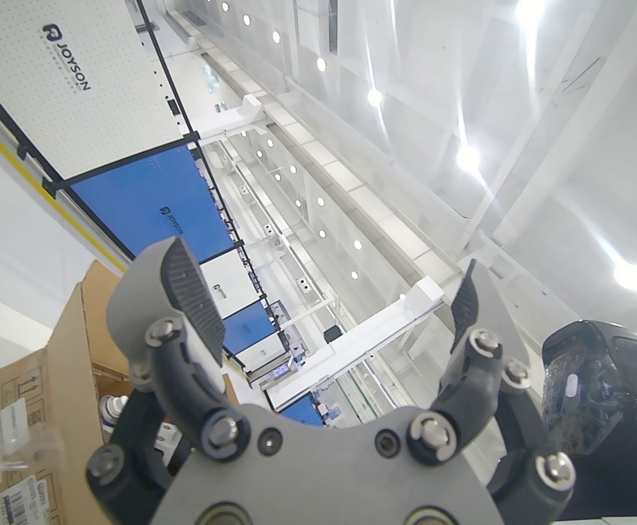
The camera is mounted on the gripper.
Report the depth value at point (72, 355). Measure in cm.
The z-distance from the camera to point (72, 355) is 25.7 cm.
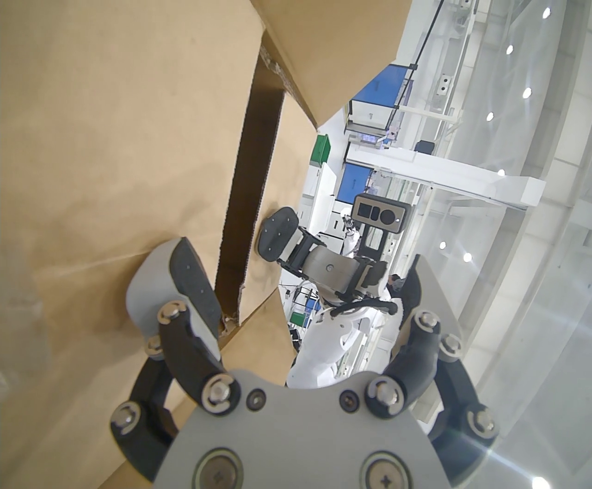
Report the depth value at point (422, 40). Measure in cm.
The z-distance from the camera to point (422, 40) is 239.9 cm.
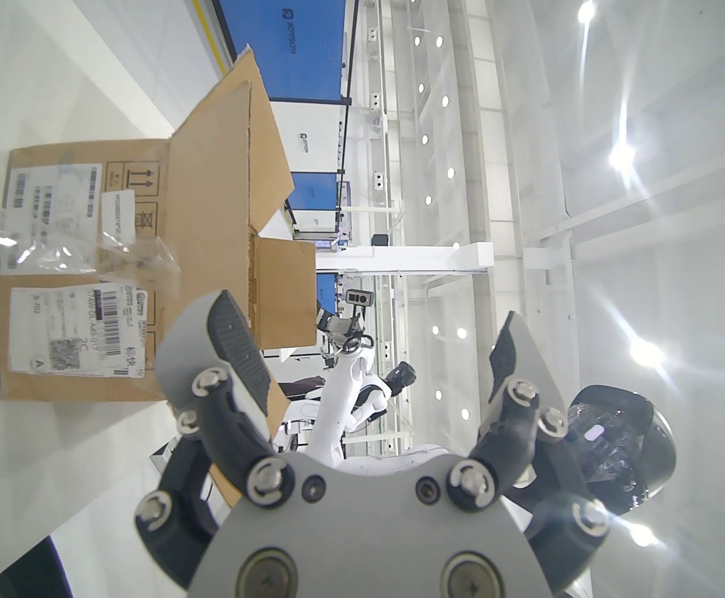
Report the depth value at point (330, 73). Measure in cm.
The z-distance from the camera to point (330, 73) is 234.7 cm.
